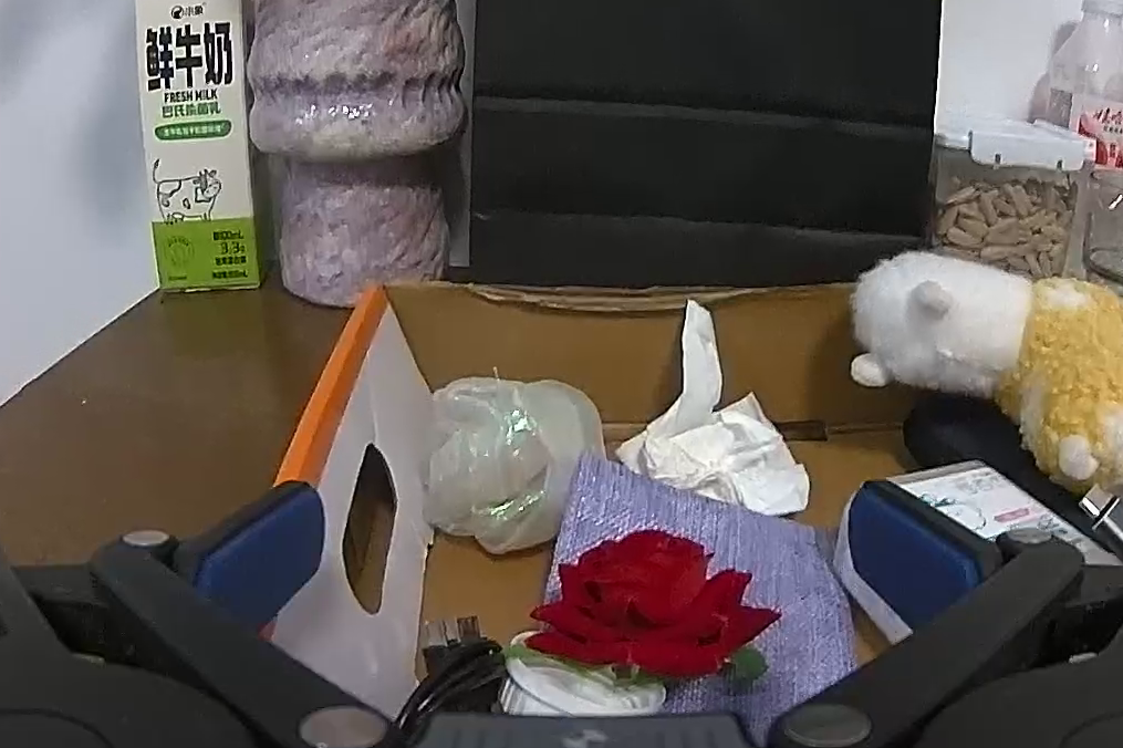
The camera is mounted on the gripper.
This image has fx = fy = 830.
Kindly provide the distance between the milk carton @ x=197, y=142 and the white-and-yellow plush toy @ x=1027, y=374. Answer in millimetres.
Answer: 473
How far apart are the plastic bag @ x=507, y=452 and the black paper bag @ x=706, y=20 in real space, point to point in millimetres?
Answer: 275
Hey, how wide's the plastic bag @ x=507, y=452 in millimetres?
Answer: 48
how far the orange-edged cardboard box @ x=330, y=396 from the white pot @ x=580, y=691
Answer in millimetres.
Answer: 110
